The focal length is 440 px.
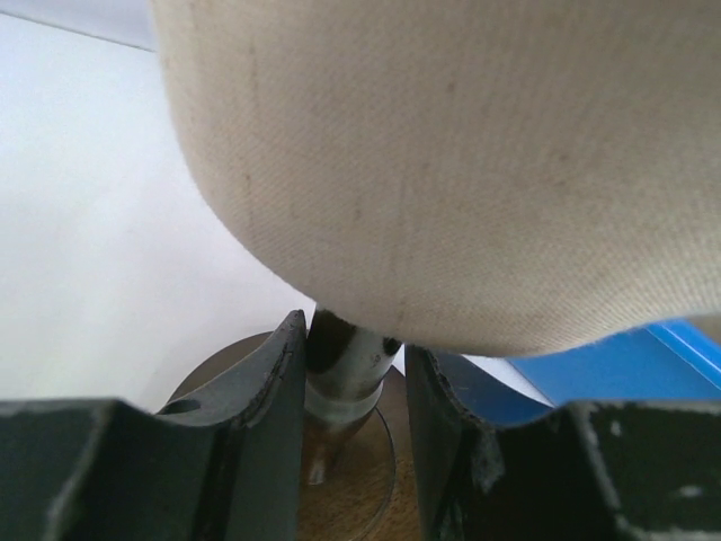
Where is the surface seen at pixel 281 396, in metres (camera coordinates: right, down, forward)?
(-0.017, 0.026, 0.090)

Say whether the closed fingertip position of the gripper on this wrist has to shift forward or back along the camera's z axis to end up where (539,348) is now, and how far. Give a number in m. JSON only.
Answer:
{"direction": "back", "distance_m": 0.076}

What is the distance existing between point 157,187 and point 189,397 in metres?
0.317

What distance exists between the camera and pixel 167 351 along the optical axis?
0.867 feet

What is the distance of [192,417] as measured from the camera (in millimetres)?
64

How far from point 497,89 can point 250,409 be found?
0.060 meters

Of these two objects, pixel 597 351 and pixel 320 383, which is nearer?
pixel 320 383

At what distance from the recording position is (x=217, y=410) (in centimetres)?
7.1

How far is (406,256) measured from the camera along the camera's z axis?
0.063 m

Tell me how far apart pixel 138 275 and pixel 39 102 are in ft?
0.744

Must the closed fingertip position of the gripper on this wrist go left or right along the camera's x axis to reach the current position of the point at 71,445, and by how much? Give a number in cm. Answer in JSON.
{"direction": "left", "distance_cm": 2.0}

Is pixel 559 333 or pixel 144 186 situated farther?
pixel 144 186

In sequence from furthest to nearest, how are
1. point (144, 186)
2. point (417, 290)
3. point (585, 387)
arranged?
point (144, 186)
point (585, 387)
point (417, 290)

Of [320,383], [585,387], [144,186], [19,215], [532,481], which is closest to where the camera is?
[532,481]

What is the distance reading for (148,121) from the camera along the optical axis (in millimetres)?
406

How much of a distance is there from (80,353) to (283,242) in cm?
24.2

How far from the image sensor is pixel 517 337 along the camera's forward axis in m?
0.070

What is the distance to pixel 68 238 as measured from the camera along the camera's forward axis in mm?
301

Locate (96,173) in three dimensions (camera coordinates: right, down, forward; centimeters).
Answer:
(-21.4, -7.9, 34.7)

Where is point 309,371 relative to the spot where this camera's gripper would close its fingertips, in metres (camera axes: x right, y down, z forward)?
(-0.016, 0.014, -0.005)

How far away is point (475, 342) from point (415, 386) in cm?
4.8

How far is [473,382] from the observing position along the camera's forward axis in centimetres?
8.8

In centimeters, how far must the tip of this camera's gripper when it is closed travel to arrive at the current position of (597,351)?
16.2

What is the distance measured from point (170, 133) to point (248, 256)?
16.5 centimetres

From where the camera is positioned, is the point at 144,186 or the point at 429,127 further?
the point at 144,186

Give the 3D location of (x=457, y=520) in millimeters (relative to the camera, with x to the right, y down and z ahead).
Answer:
(16, 43, 75)

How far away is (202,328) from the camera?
28.0 cm
